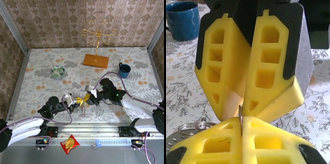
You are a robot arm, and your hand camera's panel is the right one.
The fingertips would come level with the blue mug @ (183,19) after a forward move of 38 cm.
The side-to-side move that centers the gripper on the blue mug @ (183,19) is 14 cm to the left.
